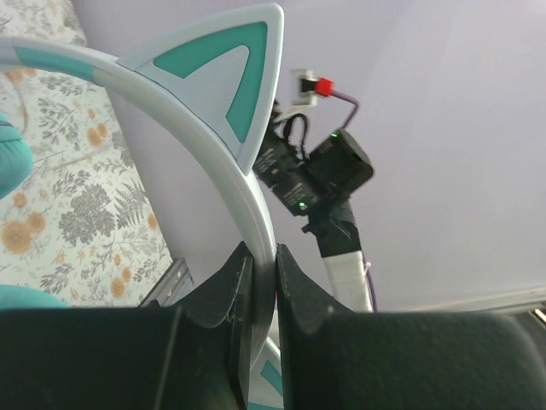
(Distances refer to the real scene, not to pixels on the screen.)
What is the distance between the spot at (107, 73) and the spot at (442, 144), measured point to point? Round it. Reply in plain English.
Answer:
Roughly 32 inches in a straight line.
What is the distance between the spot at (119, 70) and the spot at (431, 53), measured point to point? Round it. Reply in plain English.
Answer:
Roughly 30 inches in a straight line.
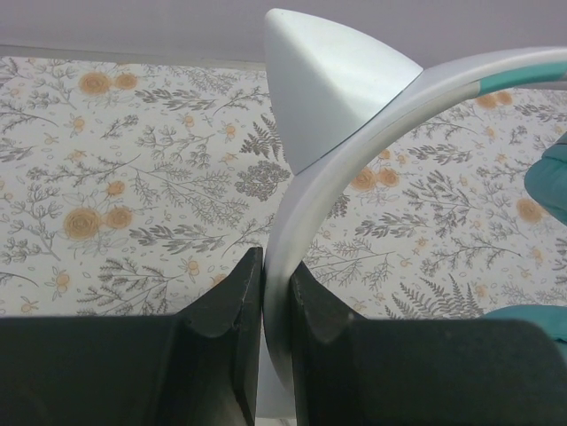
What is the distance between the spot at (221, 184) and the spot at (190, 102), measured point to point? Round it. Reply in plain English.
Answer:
Roughly 5 inches in a straight line.
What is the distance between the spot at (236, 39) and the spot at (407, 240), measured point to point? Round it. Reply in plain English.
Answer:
Roughly 15 inches in a straight line.
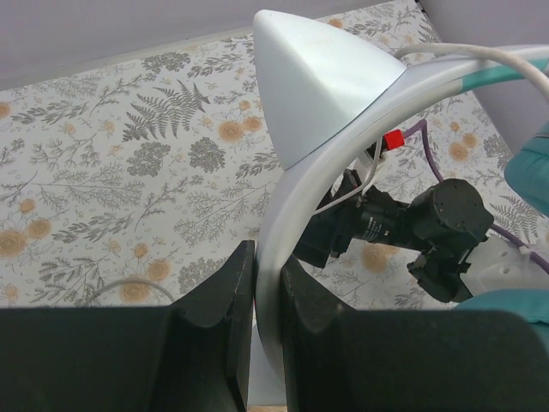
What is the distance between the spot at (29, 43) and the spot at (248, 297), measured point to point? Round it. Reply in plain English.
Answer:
Roughly 24 inches in a straight line.
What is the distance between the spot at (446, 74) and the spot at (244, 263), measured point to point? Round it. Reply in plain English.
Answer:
Roughly 3 inches in a straight line.
